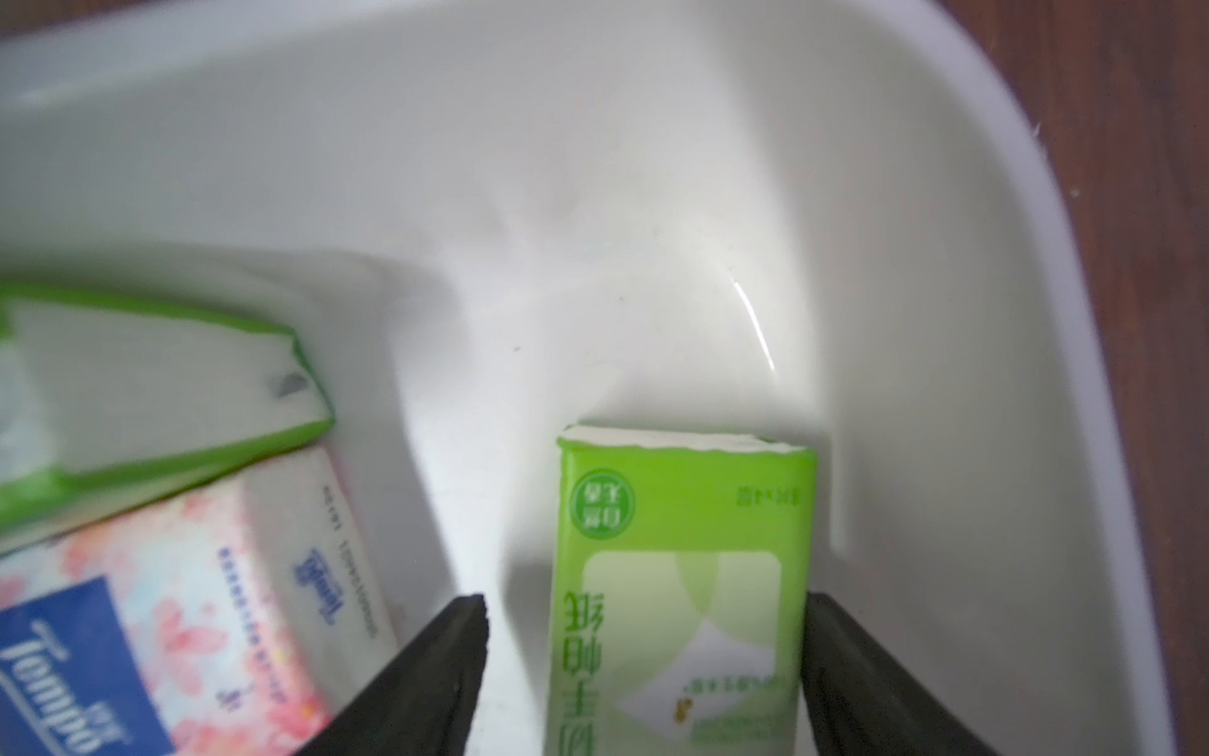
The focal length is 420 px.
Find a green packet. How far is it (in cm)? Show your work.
Position in the image: (686, 513)
Edge pixels: (553, 590), (805, 602)
Apparent span = √((805 - 553)² + (602 - 590)²) = 252 px
Real span ≈ 5.0 cm
Distance = focal length × real span / apparent span = 420 × 5.0 / 252 = 8.3 cm
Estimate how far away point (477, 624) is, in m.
0.090
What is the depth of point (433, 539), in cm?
10.7
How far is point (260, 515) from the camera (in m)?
0.082
